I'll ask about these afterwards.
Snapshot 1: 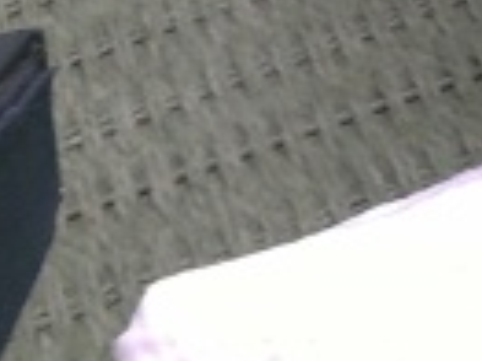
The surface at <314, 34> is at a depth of 24.3 centimeters.
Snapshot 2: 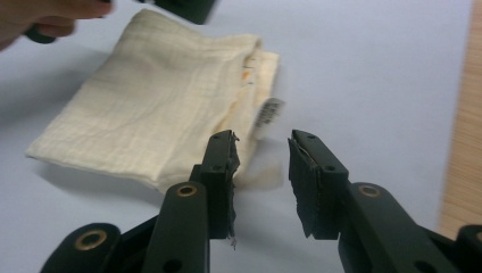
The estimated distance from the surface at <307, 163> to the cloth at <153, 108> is 14.1 centimeters.
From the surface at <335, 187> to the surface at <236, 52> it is 16.4 centimeters.
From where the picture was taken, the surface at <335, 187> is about 7.3 centimeters away.
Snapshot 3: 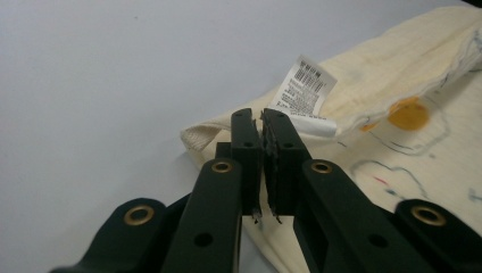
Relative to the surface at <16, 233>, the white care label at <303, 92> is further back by 4.5 centimeters.
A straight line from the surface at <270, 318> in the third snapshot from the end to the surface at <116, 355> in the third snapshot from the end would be 3.8 centimeters long.
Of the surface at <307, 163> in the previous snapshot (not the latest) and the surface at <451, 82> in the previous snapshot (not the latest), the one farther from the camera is the surface at <451, 82> in the previous snapshot (not the latest).
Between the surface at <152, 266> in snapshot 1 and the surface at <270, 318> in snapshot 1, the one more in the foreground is the surface at <270, 318> in snapshot 1.
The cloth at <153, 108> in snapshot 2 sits 18.8 centimeters from the camera.
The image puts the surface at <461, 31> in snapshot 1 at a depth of 23.9 centimeters.
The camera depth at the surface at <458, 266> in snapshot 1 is 19.4 centimeters.
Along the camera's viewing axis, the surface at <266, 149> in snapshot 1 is 23.1 centimeters out.
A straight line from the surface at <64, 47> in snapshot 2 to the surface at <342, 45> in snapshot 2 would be 29.7 centimeters long.
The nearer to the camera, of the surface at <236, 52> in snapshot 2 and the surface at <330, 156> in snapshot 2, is the surface at <330, 156> in snapshot 2.
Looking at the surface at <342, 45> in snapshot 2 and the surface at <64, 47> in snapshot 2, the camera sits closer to the surface at <342, 45> in snapshot 2.
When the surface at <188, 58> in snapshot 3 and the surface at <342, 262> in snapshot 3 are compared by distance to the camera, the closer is the surface at <342, 262> in snapshot 3.
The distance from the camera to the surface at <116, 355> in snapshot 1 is 19.6 centimeters.
